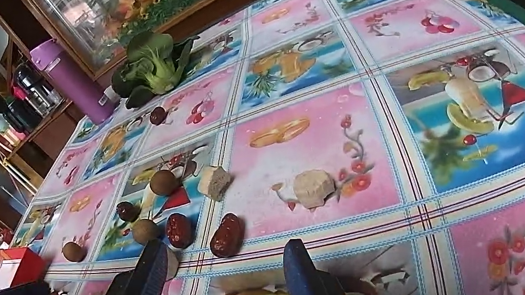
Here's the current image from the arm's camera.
(1) Which half of the picture would contain the longan, right or left, after a flip that keeps the top and bottom edges where they are?
Solution: right
(2) After swapping the red date with the longan, is the longan on the left or right side of the red date, as seen by the camera?
Solution: right
